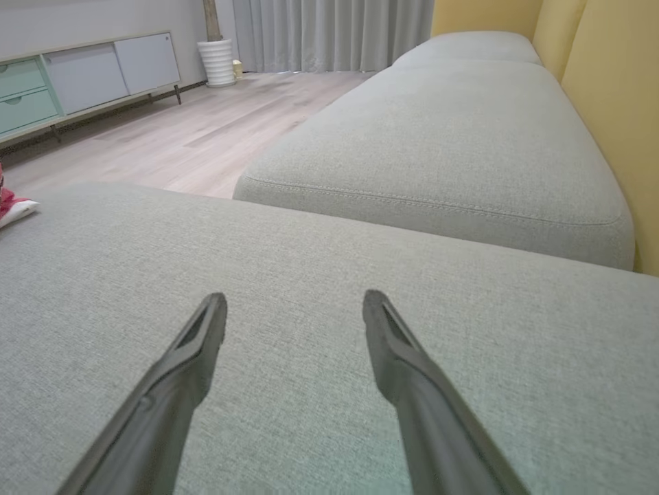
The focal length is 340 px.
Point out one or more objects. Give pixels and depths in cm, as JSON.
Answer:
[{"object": "yellow backrest", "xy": [653, 124], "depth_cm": 50.5}, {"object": "low cabinet", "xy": [21, 90], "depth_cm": 161.3}]

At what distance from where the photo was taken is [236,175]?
1.426 metres

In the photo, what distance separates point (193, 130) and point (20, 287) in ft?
6.628

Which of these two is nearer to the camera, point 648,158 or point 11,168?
point 648,158

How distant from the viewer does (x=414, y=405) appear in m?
0.072

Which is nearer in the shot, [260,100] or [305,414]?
[305,414]

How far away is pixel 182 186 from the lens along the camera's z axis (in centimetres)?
133.9

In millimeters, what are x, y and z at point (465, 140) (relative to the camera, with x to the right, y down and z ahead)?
(198, -156, 537)

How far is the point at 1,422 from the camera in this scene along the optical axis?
0.149 m

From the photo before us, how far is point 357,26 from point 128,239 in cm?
366.0

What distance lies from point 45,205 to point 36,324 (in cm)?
26.7

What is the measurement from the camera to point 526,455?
0.143 metres

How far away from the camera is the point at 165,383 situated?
0.220ft

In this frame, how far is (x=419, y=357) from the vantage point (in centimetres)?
8.2

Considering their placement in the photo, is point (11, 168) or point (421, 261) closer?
point (421, 261)

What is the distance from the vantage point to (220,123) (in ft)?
6.925

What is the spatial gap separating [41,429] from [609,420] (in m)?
0.275

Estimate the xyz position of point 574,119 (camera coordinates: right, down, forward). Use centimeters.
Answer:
(45.1, -23.5, 68.6)
